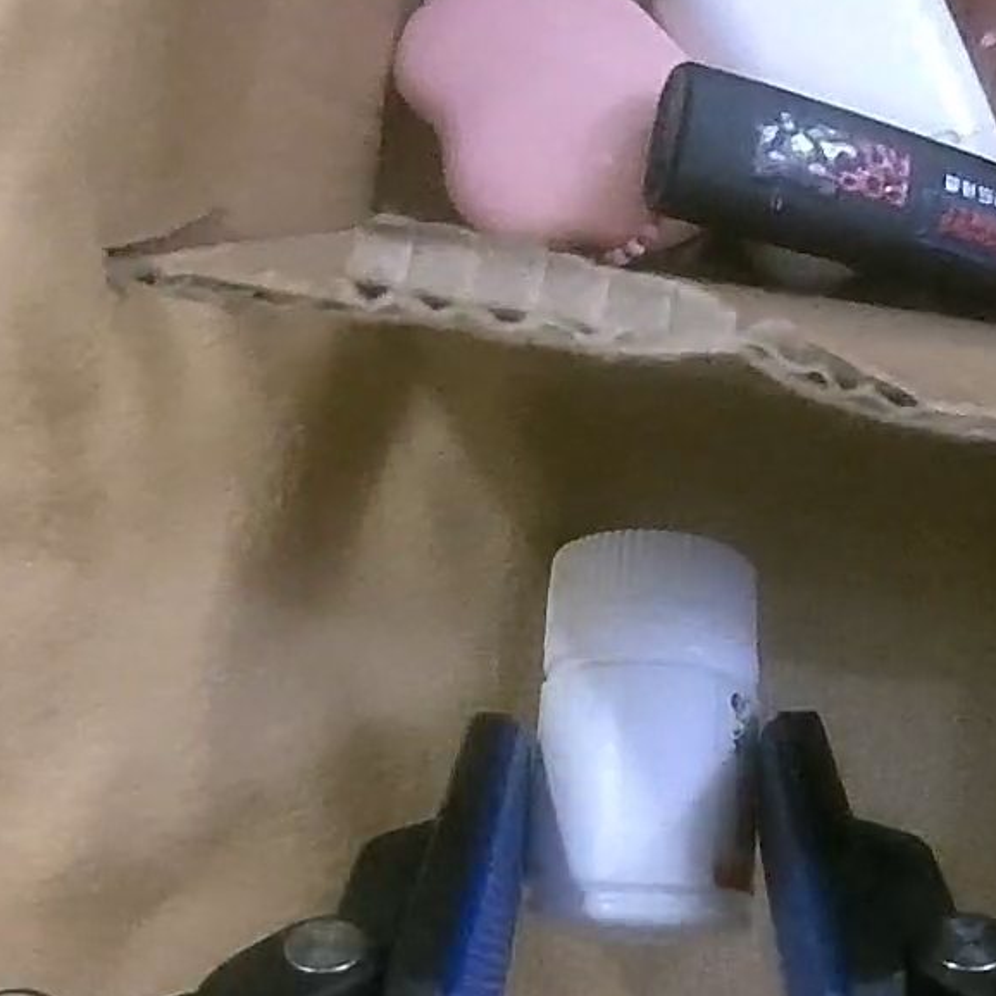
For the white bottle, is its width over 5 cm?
Nope.
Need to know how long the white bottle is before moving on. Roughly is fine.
4 cm.
